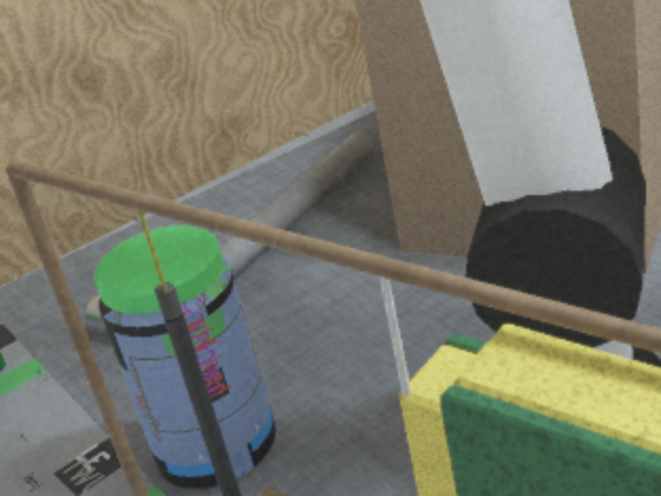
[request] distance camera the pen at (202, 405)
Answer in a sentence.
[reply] The pen at (202, 405) is at a depth of 0.426 meters.
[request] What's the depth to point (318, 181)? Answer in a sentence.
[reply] The distance from the camera to point (318, 181) is 0.888 meters.
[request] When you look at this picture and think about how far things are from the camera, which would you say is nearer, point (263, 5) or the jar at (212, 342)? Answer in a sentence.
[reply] Comparing point (263, 5) and the jar at (212, 342), the smaller distance from the camera belongs to the jar at (212, 342).
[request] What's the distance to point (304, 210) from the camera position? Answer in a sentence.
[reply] From the viewpoint of this photo, point (304, 210) is 0.873 meters away.
